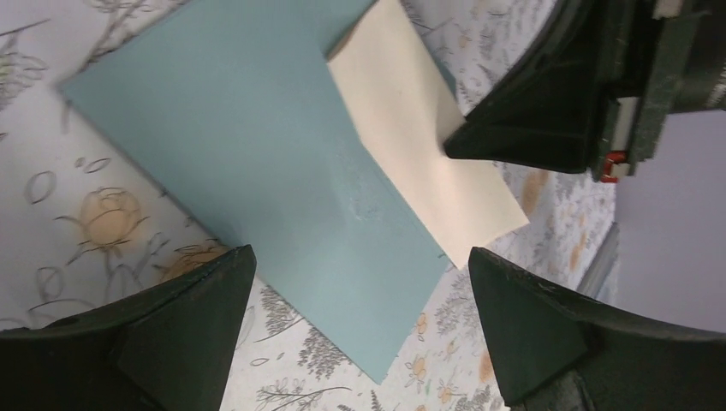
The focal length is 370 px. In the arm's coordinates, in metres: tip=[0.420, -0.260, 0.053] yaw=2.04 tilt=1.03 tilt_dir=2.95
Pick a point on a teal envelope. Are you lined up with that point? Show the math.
Teal envelope: pixel (212, 100)
Going straight down, the gripper lands at: (301, 240)
Error right in the image ≈ -0.041 m
Error up in the image ≈ 0.061 m
Image right, in the arm's axes = (cos(yaw), sin(yaw)) = (cos(2.04), sin(2.04)) = (-0.452, 0.892)
Image up, in the arm's axes = (-sin(yaw), cos(yaw)) = (-0.892, -0.452)
Move = error right × image right + error up × image up = -0.041 × (-0.452, 0.892) + 0.061 × (-0.892, -0.452) = (-0.036, -0.064) m
New position = tip + move = (0.420, -0.260) + (-0.036, -0.064) = (0.384, -0.324) m
Distance to move = √((-0.036)² + (-0.064)²) = 0.073 m
Lined up (within 0.02 m)? 0.073 ≥ 0.02, so no
